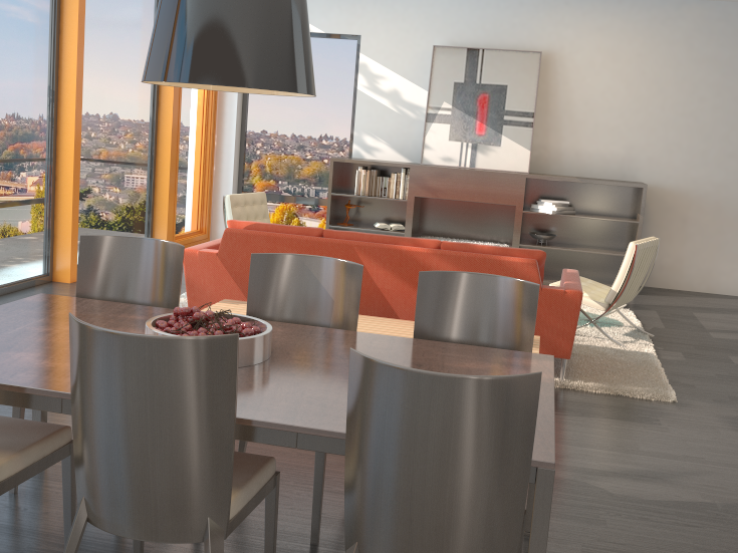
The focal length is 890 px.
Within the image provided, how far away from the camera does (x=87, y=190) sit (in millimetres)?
8159

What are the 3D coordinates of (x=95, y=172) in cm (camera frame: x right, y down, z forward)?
(-254, -97, 827)

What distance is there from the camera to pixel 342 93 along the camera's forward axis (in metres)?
10.4

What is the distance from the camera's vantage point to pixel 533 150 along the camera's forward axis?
10026 mm

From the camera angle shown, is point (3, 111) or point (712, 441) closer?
point (712, 441)

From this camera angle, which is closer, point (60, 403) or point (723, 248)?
point (60, 403)

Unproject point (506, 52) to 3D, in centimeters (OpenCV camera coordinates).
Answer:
(152, -248, 980)

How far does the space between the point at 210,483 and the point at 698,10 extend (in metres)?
8.82

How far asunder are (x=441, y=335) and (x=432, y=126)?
261 inches

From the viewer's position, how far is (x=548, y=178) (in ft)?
30.8

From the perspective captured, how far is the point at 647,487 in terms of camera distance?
4.06 meters

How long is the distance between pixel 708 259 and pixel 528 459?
8.37 metres

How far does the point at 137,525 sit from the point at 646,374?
4347mm

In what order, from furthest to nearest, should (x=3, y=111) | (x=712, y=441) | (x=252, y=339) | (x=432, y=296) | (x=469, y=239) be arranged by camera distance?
(x=469, y=239)
(x=3, y=111)
(x=712, y=441)
(x=432, y=296)
(x=252, y=339)

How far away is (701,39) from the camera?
950 cm

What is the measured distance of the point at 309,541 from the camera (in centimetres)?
329

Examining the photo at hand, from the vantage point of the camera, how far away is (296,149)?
10.7m

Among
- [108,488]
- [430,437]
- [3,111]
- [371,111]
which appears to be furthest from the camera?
[371,111]

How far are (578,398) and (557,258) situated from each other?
189 inches

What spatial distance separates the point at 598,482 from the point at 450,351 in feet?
4.08

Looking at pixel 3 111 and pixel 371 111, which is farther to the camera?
pixel 371 111

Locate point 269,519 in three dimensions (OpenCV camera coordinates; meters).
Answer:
(-0.31, 0.76, 2.82)

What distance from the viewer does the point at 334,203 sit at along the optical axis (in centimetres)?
1008
